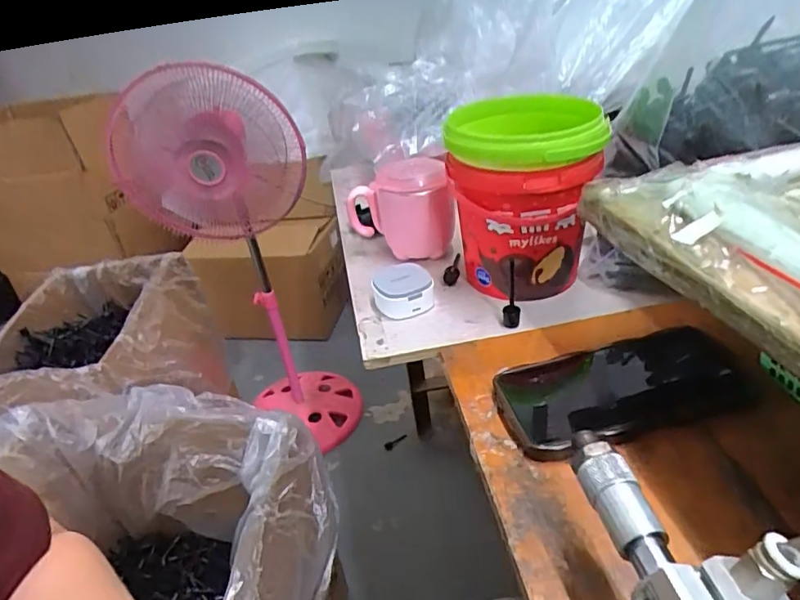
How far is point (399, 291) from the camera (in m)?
0.50
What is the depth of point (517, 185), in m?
0.44
